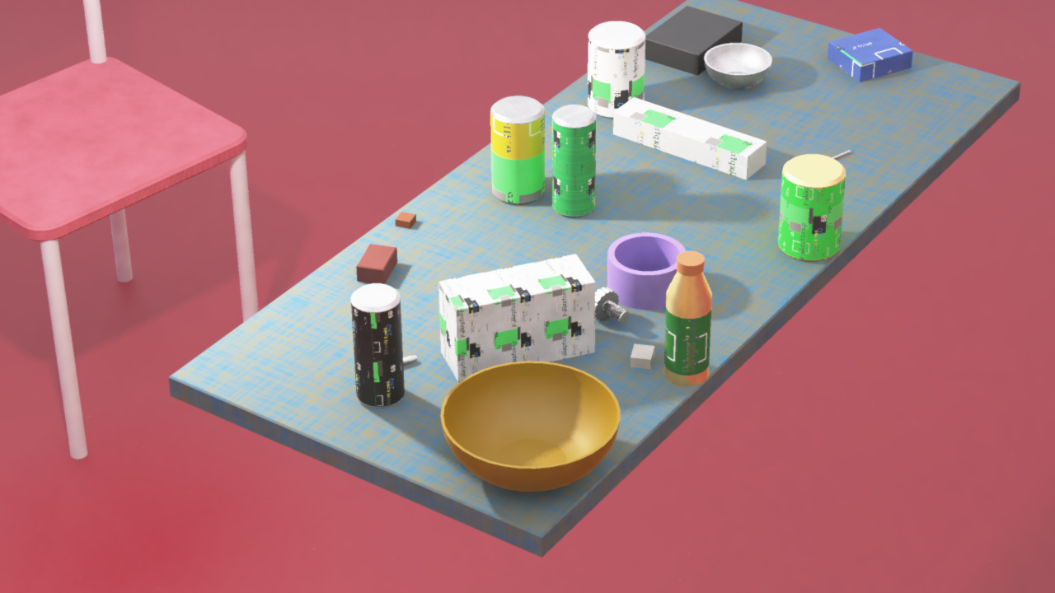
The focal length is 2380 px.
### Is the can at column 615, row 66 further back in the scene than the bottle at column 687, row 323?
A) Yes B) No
A

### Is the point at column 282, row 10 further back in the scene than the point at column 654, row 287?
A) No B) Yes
B

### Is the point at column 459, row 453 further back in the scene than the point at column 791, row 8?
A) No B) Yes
A

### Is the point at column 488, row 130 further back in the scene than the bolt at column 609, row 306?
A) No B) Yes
B

